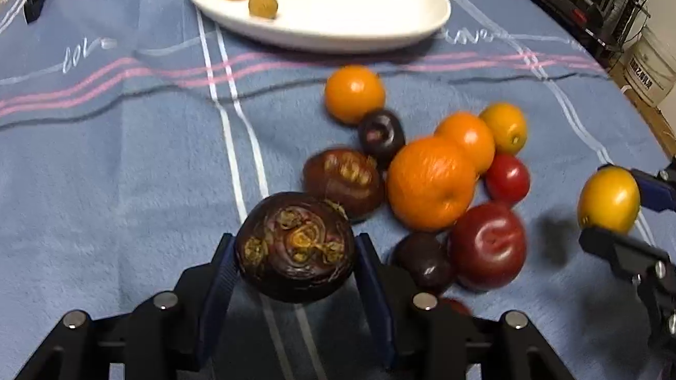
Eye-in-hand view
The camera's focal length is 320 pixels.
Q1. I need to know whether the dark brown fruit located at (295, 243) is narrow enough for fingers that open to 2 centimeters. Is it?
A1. No.

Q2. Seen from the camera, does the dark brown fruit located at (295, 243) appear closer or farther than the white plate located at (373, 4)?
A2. Closer.

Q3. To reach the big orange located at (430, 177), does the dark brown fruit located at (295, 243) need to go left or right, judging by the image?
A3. Right.

